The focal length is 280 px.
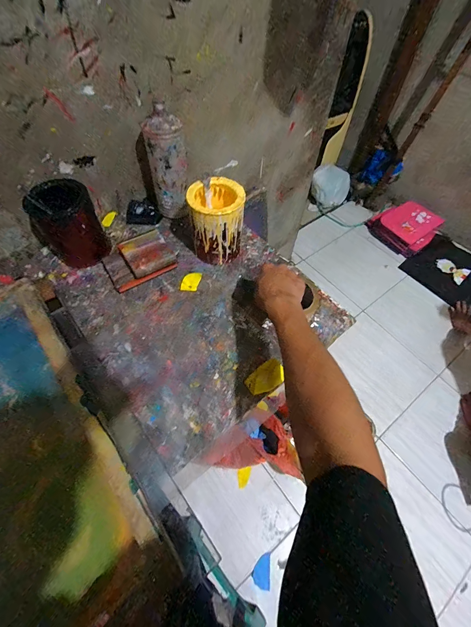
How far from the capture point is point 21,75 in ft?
1.41

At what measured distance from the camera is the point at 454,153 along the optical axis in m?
1.27

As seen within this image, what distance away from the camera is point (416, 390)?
3.629 ft

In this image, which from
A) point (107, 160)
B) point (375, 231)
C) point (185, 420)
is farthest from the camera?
point (375, 231)

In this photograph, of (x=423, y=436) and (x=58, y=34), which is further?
(x=423, y=436)

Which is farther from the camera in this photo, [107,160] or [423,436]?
[423,436]

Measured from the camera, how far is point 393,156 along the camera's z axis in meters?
1.40

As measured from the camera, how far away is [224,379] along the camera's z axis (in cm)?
48.4

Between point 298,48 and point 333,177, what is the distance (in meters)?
0.91

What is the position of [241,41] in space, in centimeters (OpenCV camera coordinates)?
(1.2, -56.9, 58.7)

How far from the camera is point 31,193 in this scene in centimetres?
51.5

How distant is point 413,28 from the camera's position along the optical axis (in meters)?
1.15

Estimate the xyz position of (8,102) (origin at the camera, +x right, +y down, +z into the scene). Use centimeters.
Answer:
(-35.7, -33.3, 44.2)

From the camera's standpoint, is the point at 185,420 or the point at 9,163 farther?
the point at 9,163

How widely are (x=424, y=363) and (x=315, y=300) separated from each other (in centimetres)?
93.2

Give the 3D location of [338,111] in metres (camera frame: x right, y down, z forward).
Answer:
(0.491, -0.967, 1.341)

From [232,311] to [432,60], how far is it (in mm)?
1450

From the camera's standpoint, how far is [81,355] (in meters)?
0.48

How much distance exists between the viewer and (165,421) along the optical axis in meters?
0.45

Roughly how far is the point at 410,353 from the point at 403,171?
913 mm

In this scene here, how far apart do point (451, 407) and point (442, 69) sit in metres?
1.35

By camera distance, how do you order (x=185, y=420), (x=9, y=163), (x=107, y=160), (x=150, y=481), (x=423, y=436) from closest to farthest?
(x=150, y=481), (x=185, y=420), (x=9, y=163), (x=107, y=160), (x=423, y=436)

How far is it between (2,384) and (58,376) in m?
0.10
